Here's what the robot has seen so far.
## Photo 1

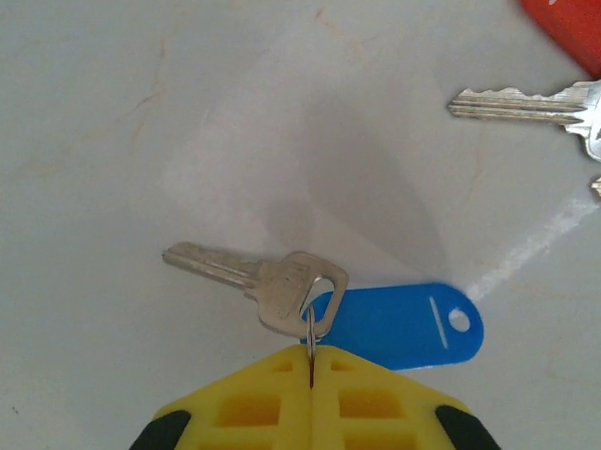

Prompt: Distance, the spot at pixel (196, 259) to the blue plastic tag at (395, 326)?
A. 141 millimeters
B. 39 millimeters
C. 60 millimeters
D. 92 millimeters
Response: C

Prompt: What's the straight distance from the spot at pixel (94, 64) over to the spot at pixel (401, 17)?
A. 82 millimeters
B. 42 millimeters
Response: A

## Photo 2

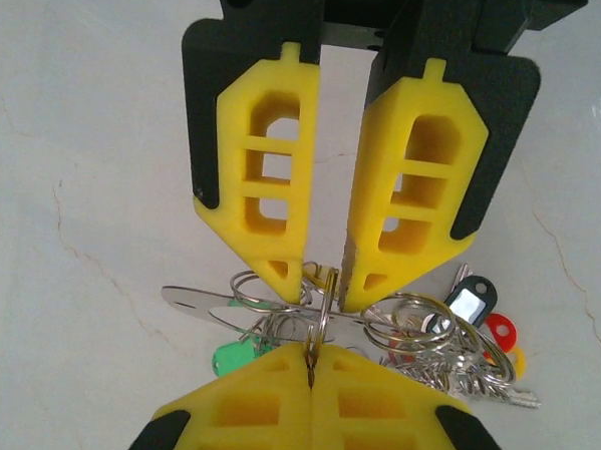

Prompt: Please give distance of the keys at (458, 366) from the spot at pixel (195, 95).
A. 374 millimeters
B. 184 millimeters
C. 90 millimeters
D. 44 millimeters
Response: B

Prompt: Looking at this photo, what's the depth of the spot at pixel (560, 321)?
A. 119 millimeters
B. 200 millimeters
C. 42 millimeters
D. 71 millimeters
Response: B

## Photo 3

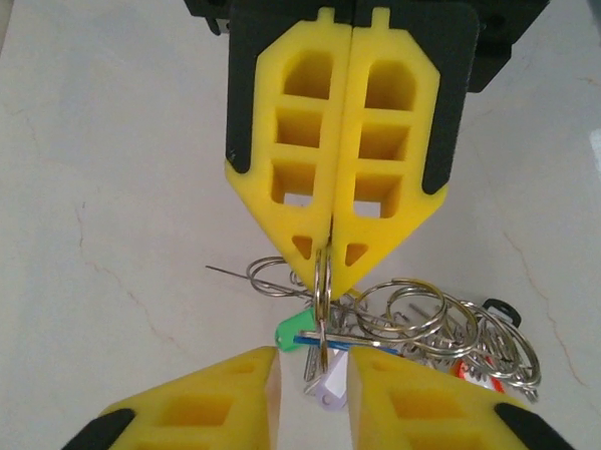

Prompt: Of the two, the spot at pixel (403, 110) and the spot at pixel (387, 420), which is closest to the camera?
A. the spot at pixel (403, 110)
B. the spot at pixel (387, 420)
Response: B

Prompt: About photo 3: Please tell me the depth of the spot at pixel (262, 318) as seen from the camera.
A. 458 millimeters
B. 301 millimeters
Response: B

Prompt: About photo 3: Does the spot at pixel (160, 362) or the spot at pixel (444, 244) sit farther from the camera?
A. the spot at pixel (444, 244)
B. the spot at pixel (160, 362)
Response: B

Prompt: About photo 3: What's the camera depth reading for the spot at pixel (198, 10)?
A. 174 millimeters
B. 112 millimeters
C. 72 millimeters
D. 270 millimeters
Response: B

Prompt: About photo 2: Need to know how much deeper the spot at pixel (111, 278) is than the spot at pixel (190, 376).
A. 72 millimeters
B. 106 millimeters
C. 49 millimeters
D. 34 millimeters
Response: C

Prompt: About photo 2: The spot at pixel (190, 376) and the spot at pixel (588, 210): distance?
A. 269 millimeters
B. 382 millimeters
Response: A

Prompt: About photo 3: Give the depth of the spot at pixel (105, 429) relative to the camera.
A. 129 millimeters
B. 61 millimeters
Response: B

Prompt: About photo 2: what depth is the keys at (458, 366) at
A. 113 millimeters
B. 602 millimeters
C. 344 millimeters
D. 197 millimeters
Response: D

